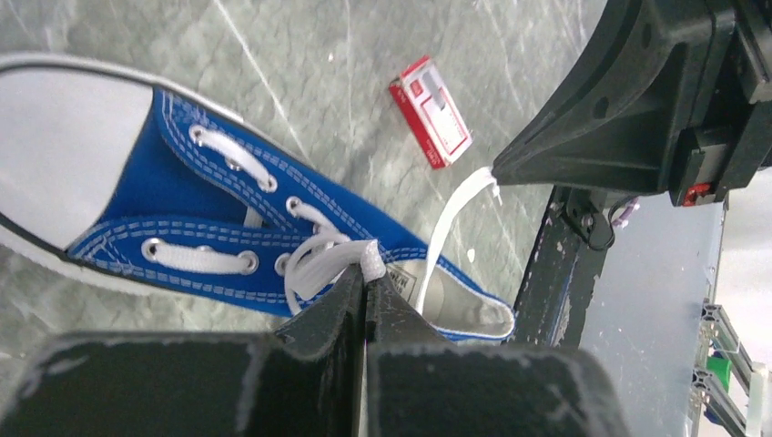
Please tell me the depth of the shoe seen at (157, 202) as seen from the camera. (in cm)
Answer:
15 centimetres
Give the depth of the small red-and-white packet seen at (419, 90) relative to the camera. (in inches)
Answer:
11 inches
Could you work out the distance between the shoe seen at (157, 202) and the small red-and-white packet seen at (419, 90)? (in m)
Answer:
0.18 metres
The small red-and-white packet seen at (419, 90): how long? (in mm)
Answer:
71 millimetres
